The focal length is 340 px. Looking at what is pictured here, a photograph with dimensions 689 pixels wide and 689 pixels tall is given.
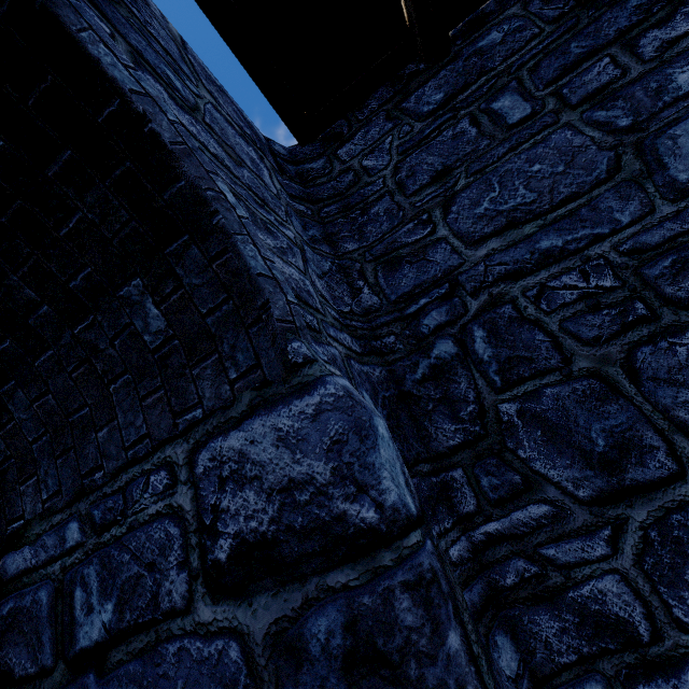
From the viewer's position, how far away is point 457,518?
2.29m

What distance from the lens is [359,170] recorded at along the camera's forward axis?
3555 mm

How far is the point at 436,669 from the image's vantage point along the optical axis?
3.11 ft

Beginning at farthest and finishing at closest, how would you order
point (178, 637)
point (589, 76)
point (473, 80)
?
point (473, 80) > point (589, 76) > point (178, 637)

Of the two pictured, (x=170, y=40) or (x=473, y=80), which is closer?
(x=170, y=40)

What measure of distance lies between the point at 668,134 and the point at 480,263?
4.85 feet

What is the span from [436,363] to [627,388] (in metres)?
1.20

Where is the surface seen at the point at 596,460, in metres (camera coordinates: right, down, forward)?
(1.58, 0.72, 2.15)

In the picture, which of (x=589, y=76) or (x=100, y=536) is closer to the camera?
(x=100, y=536)

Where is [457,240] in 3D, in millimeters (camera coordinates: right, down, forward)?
(949, -876, 2906)

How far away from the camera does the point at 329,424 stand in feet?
4.08

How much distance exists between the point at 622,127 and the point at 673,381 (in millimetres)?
1895

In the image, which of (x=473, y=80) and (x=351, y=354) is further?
(x=473, y=80)

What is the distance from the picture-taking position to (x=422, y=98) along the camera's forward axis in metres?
3.43

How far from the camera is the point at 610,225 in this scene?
2436 millimetres

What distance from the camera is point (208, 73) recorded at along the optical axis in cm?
297

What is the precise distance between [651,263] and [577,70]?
1.78 meters

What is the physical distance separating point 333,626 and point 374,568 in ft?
0.70

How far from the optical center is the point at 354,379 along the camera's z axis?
225 cm

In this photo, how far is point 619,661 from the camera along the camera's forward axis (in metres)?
1.90

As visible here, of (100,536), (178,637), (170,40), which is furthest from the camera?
(170,40)

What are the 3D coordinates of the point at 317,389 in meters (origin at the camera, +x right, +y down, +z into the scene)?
(-0.10, 0.17, 1.32)

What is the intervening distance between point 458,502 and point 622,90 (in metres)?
3.30
